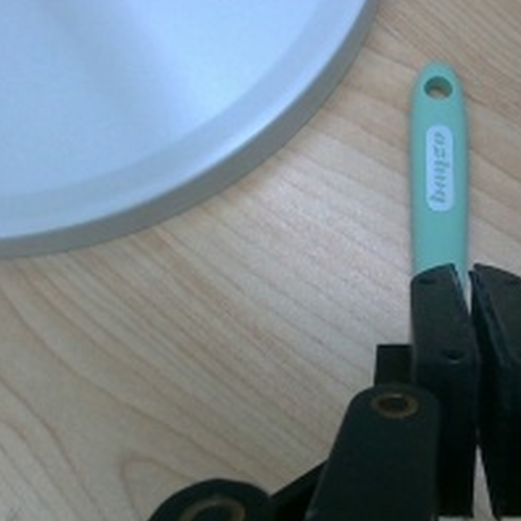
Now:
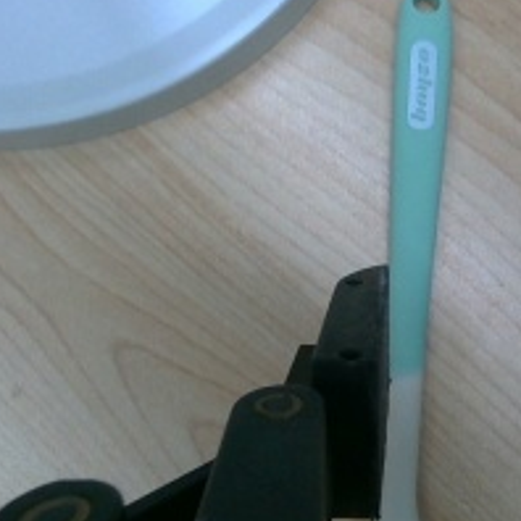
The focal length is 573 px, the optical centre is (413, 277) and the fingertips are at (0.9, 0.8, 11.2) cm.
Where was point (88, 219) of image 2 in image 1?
[98, 323]
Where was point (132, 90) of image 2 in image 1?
[148, 190]
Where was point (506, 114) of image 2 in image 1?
out of view
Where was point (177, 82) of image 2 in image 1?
[192, 179]
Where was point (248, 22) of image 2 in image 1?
[264, 117]
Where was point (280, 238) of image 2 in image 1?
[298, 332]
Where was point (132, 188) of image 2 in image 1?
[145, 288]
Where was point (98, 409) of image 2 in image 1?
out of view
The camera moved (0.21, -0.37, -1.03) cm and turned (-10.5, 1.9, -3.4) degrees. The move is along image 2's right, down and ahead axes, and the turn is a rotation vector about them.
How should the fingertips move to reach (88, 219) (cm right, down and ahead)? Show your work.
Match in image 1: (98, 323)
Lens distortion: small
With the camera's turn undone = (98, 323) rotated by (10.5, -1.9, 3.4) degrees = (72, 198)
Shift in y = 198 - 219 = -21 px
Pixels from centre = 198 - 277 = -79 px
Depth = (focal length * move down - pixels from centre * move ahead) / shift = (573 * (-0.37) - (-79) * (-1.03)) / (-21) = (-212.01 - 81.37) / (-21) = -293.38 / (-21) = 14.0 cm
Right of the camera = (x - centre x) * depth / focal length = (88 - 413) * 14.0 / 573 = -7.9 cm
Down from the camera = (y - centre y) * depth / focal length = (219 - 277) * 14.0 / 573 = -1.4 cm
Offset = (right, down, depth) - fingertips = (-7.9, -1.4, 14.0) - (0.9, 0.8, 11.2) = (-8.8, -2.2, 2.8) cm
Between the fingers? no
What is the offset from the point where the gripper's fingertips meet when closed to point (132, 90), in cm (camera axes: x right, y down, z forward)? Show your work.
Match in image 1: (148, 190)
Lens distortion: small
With the camera's turn undone = (148, 190) rotated by (10.5, -1.9, 3.4) degrees = (120, 58)
Shift in y = 58 - 90 = -32 px
Pixels from centre = 58 - 277 = -219 px
Depth = (focal length * move down - pixels from centre * move ahead) / shift = (573 * (-0.37) - (-219) * (-1.03)) / (-32) = (-212.01 - 225.57) / (-32) = -437.58 / (-32) = 13.7 cm
Right of the camera = (x - centre x) * depth / focal length = (132 - 413) * 13.7 / 573 = -6.7 cm
Down from the camera = (y - centre y) * depth / focal length = (90 - 277) * 13.7 / 573 = -4.5 cm
Offset = (right, down, depth) - fingertips = (-6.7, -4.5, 13.7) - (0.9, 0.8, 11.2) = (-7.6, -5.3, 2.5) cm
Between the fingers? no
